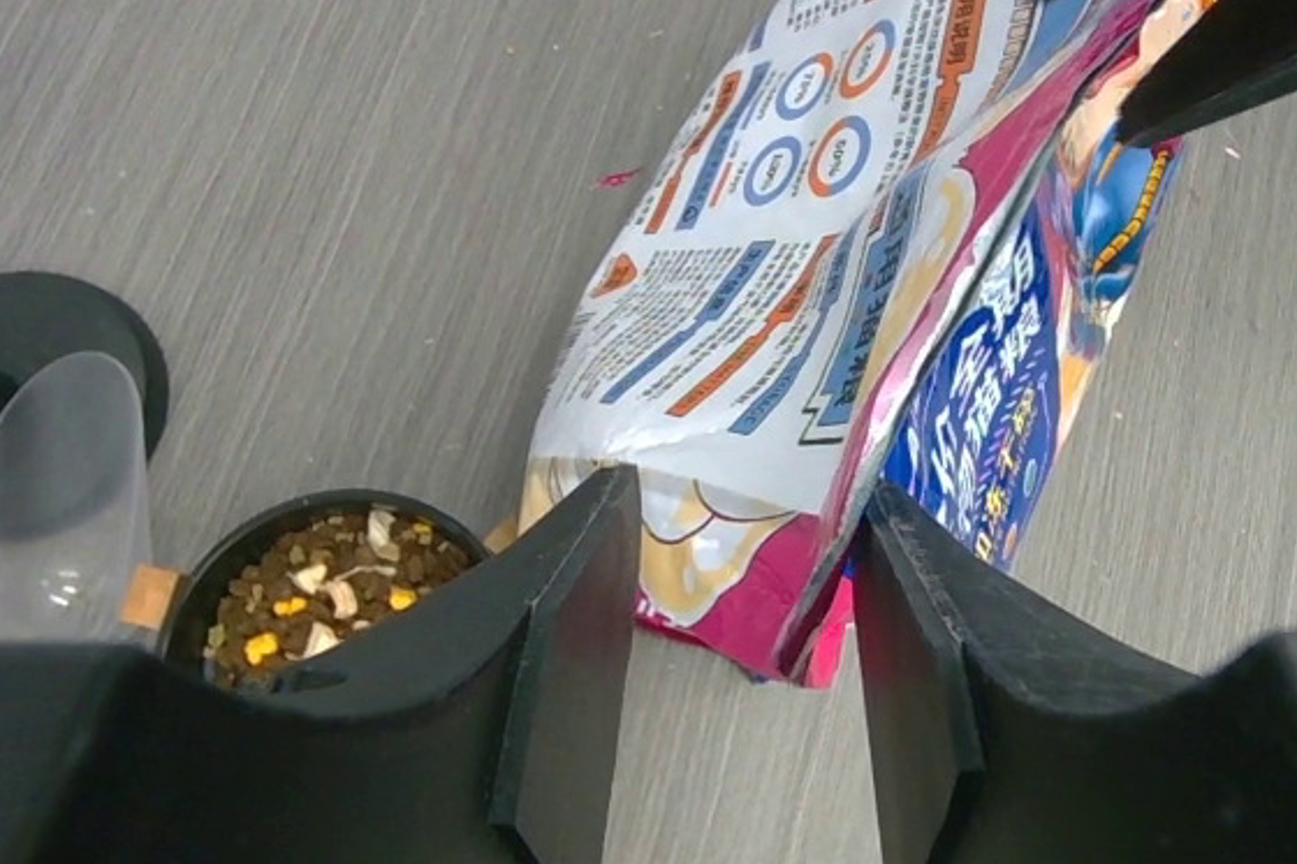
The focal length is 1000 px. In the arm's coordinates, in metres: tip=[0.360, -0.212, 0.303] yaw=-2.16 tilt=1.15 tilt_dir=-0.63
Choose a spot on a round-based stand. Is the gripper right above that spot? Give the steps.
Round-based stand: pixel (17, 318)
Spot straight below the gripper: (685, 595)
Error right in the image ≈ -0.273 m
Error up in the image ≈ 0.105 m
Image right, in the arm's axes = (cos(yaw), sin(yaw)) = (cos(-2.16), sin(-2.16)) = (-0.556, -0.831)
Image up, in the arm's axes = (-sin(yaw), cos(yaw)) = (0.831, -0.556)
Move = error right × image right + error up × image up = -0.273 × (-0.556, -0.831) + 0.105 × (0.831, -0.556) = (0.239, 0.168) m
Goal = tip + move = (0.360, -0.212) + (0.239, 0.168) = (0.599, -0.044) m
Distance to move = √(0.239² + 0.168²) = 0.292 m
Lined up (within 0.02 m)? 0.292 ≥ 0.02, so no
